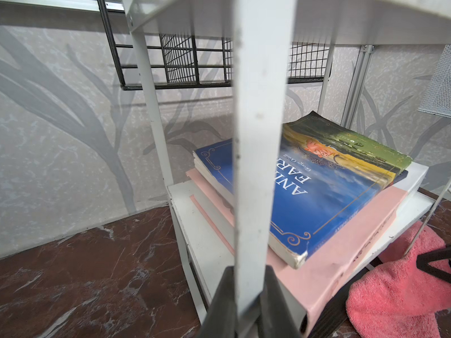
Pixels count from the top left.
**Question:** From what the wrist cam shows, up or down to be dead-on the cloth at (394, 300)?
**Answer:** Down

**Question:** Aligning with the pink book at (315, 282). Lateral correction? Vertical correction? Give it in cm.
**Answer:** Right 4.3 cm, down 2.7 cm

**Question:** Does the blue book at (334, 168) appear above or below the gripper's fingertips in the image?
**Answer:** Above

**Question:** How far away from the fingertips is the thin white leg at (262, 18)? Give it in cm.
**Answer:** 9.7 cm

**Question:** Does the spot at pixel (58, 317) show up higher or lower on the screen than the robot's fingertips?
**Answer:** Lower

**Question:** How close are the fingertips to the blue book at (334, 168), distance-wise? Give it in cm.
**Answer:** 14.7 cm

